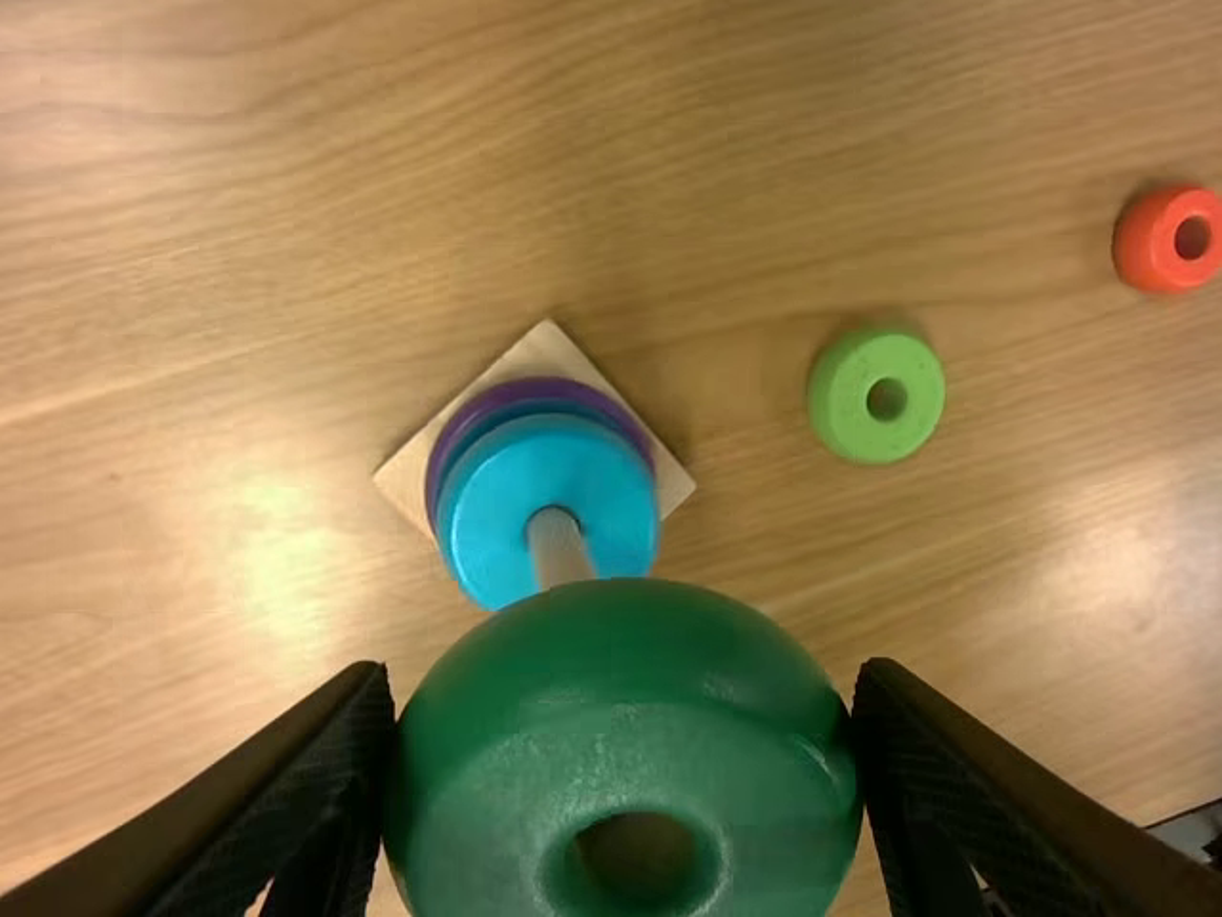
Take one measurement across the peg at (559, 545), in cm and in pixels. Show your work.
True span: about 1.3 cm
Opposite edges: (531, 552), (583, 540)
Apparent span = sqrt((583 - 531)^2 + (552 - 540)^2) = 53 px
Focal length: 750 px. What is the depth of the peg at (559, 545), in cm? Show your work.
Depth = focal length * true span / apparent span = 750 * 1.3 / 53 = 18.4 cm
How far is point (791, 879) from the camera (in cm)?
8.2
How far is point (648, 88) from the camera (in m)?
0.263
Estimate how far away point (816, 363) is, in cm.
29.2
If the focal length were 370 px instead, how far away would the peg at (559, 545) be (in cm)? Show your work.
Depth = focal length * true span / apparent span = 370 * 1.3 / 53 = 9.1 cm
